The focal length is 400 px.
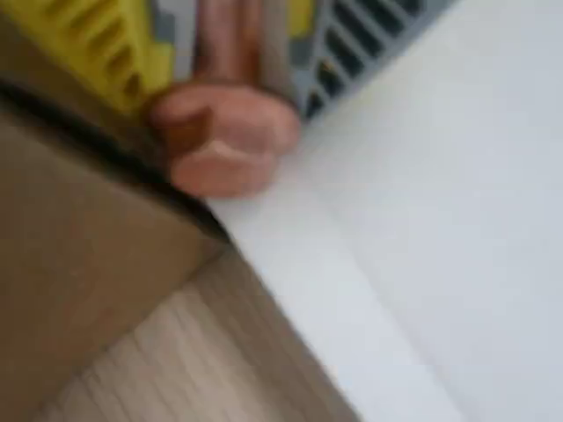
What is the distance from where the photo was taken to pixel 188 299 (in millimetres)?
116

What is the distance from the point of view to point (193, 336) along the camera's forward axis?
0.12m

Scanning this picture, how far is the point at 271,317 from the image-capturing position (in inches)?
4.88

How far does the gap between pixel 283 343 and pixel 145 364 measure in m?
0.04

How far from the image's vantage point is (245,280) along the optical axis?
120 millimetres

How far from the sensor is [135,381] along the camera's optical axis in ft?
0.38

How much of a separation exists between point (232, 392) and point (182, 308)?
1.26 inches

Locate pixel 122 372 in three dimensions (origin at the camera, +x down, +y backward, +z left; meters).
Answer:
(0.047, -0.114, 0.042)

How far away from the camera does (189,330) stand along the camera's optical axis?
117 mm

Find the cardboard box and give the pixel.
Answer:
[79,264]

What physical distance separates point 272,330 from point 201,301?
0.03m

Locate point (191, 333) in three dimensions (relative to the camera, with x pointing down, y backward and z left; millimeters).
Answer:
(37, -118, 24)

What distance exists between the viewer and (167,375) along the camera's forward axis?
117 millimetres

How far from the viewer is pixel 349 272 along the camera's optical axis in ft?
0.33
